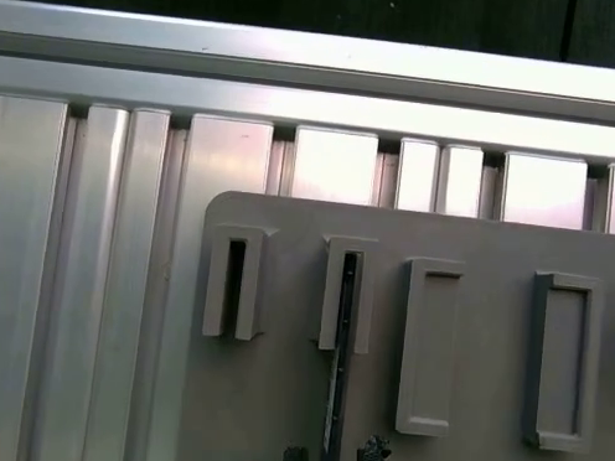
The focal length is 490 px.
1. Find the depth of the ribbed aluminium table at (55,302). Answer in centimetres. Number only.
17.9
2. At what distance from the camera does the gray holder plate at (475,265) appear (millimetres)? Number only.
175
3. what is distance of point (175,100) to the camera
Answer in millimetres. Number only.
187
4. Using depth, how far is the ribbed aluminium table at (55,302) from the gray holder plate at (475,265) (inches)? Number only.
6.1
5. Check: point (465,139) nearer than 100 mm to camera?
No.
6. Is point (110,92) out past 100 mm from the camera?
Yes.
